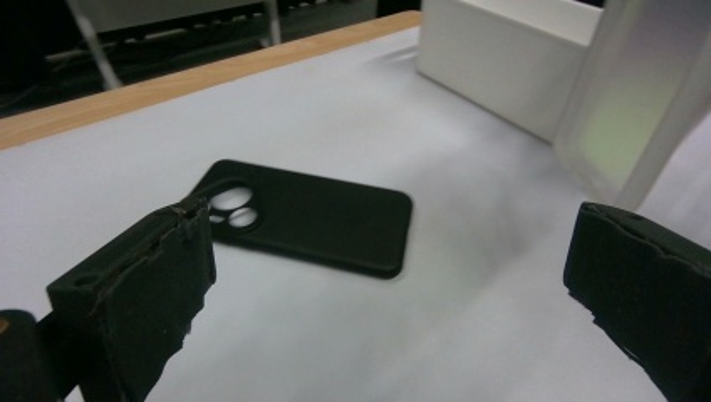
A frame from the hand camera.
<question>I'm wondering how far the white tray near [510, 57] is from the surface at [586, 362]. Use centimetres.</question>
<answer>25.8cm</answer>
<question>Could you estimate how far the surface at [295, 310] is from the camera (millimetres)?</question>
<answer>220mm</answer>
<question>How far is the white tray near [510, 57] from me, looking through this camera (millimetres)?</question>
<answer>333mm</answer>
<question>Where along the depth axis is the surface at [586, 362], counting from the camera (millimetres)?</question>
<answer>206mm</answer>
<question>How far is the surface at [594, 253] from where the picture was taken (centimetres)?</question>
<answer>8.3cm</answer>
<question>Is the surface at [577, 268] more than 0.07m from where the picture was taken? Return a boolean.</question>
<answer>True</answer>
